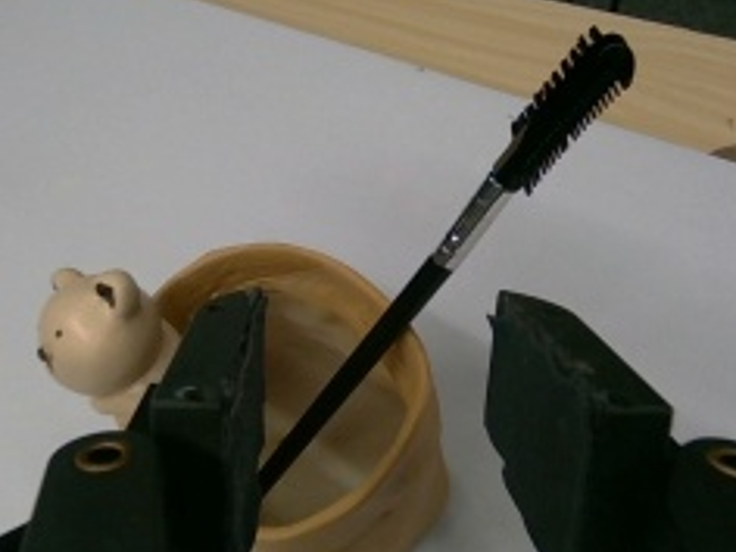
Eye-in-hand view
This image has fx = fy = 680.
Any idea how far point (60,394) is from point (4,391)? In inches, please. Round it.
=> 1
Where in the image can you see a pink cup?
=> No pink cup in this image.
Find the small tan cup. Give the pixel, then the depth in inches.
=> (360,450), 8 inches
Along the optical axis, what's the offset from point (157,513) to point (157,120)? In inches, please. Round it.
=> 11
What's the camera depth reading for the thin black brush at pixel (428,269)? In inches, please. Round it.
=> 5
